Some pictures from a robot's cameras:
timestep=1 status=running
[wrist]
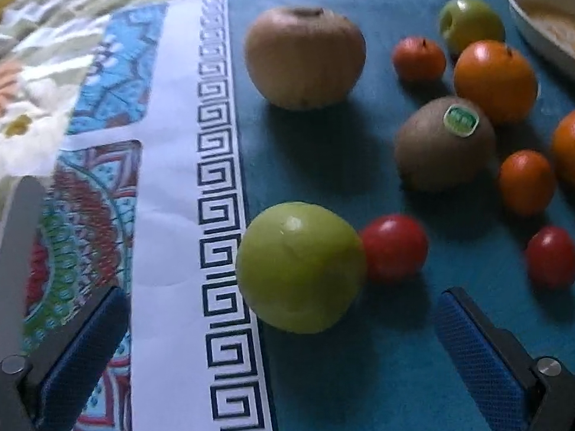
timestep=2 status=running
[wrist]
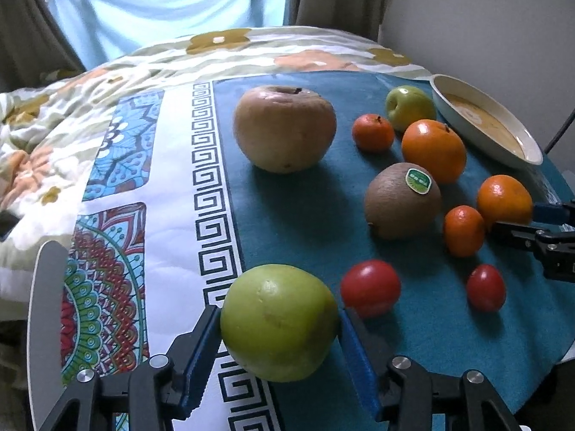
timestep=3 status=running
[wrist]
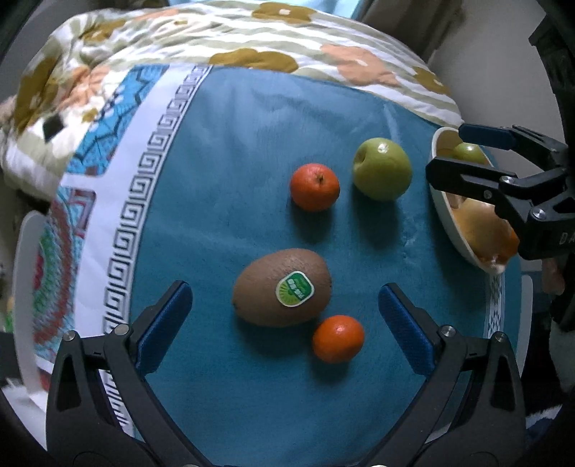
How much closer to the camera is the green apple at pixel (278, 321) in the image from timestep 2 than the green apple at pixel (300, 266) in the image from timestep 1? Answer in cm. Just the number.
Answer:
2.9
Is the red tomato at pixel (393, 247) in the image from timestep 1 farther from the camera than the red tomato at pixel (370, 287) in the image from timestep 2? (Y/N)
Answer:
Y
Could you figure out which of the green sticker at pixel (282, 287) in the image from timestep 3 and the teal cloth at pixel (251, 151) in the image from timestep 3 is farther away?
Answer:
teal cloth
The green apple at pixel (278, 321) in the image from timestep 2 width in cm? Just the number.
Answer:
4.8
